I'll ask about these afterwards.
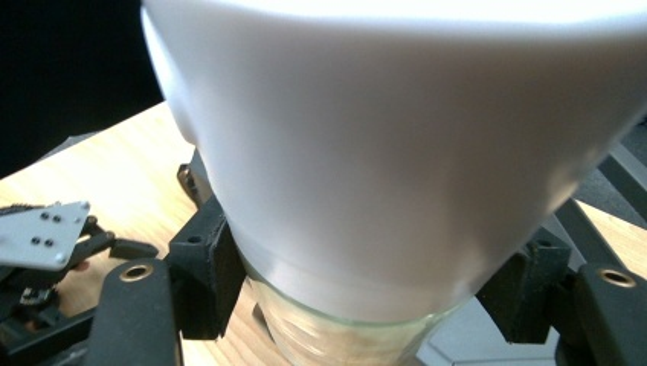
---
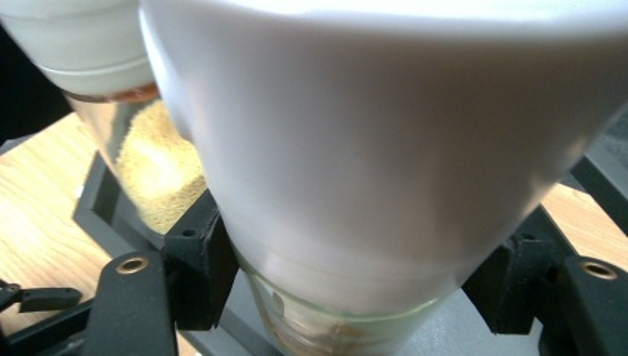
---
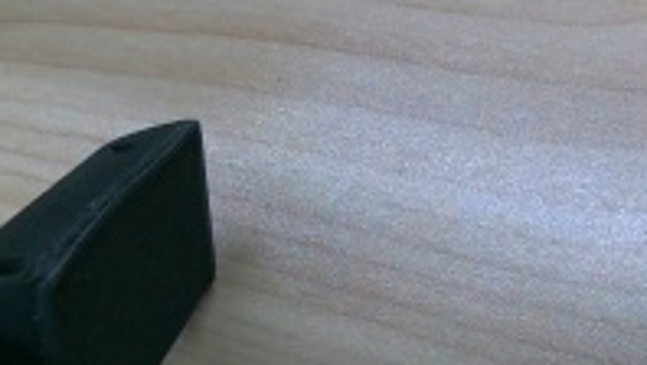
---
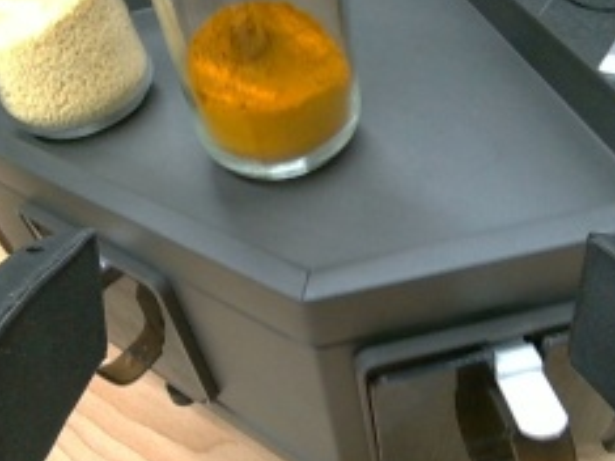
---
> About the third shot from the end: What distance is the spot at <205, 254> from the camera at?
7.4 cm.
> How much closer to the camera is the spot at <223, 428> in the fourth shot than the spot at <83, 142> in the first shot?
21.0 cm.
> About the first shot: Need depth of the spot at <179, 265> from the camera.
7.3 cm.
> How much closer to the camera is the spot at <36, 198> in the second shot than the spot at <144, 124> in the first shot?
12.9 cm.
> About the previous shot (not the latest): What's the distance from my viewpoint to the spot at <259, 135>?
6.9 cm.
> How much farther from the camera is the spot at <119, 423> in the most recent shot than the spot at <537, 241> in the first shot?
19.4 cm.
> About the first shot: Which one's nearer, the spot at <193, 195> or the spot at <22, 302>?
The spot at <22, 302>.
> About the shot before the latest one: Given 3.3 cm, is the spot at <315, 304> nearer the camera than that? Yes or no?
No.
